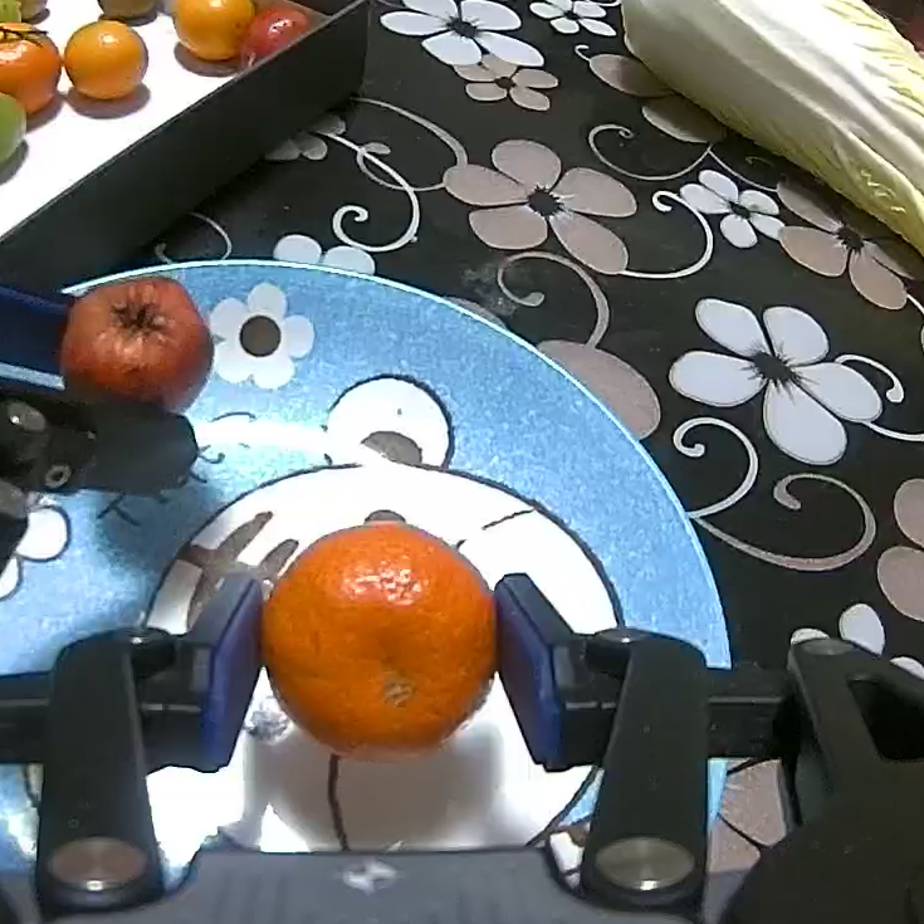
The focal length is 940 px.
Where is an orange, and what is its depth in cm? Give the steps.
Position in the image: (382, 624)
Opposite edges: (298, 723), (463, 557)
Size in pixels = sqrt((463 - 298)**2 + (723 - 557)**2) = 234 px
Real size ~ 3.6 cm
Depth = focal length * real size / size in pixels = 940 * 3.6 / 234 = 14.5 cm
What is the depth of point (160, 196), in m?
0.282
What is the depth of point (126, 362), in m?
0.181
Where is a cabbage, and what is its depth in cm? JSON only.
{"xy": [732, 16], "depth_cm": 33.9}
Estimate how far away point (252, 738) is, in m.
0.192
